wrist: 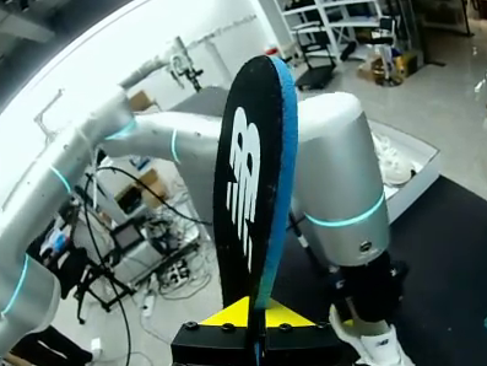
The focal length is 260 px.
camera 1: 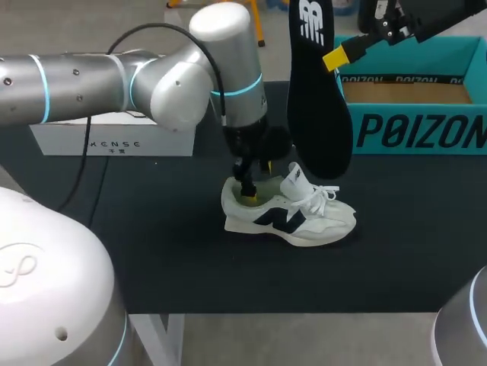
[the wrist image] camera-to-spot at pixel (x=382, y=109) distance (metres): 2.36
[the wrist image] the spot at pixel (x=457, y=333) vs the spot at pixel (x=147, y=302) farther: spot at pixel (x=147, y=302)
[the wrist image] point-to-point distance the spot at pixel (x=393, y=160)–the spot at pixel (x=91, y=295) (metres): 2.87
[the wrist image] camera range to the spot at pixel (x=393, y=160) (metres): 0.65
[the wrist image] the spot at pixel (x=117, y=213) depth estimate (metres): 2.00
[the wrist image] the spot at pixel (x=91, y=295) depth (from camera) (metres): 2.23
